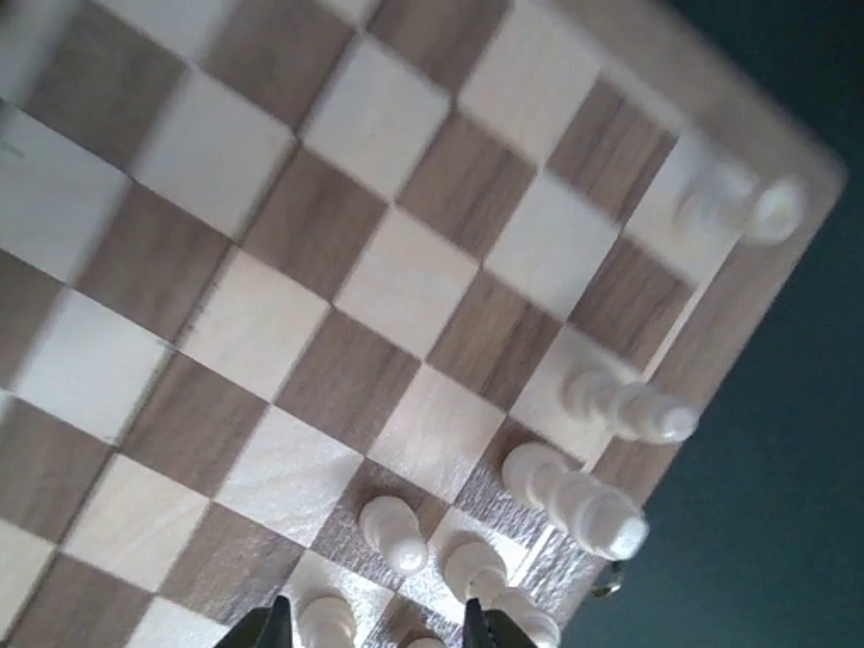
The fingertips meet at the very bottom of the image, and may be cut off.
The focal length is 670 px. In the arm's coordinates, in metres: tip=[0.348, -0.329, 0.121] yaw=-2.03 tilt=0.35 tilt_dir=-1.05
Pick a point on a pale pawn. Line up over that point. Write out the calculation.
Pale pawn: at (597, 514)
Where the gripper would land: (316, 481)
Gap right in the picture: about 0.058 m
Gap up in the picture: about 0.002 m
Picture right, in the arm's axes = (cos(yaw), sin(yaw)) = (cos(-2.03), sin(-2.03)) = (-0.443, -0.896)
Picture up, in the arm's axes = (-sin(yaw), cos(yaw)) = (0.896, -0.443)
Move = gap right * picture right + gap up * picture up = 0.058 * (-0.443, -0.896) + 0.002 * (0.896, -0.443) = (-0.024, -0.053) m
New position = tip + move = (0.348, -0.329) + (-0.024, -0.053) = (0.324, -0.382) m
Length of the move = sqrt((-0.024)^2 + (-0.053)^2) = 0.058 m
Lined up already (within 0.02 m)? 0.058 >= 0.02, so no
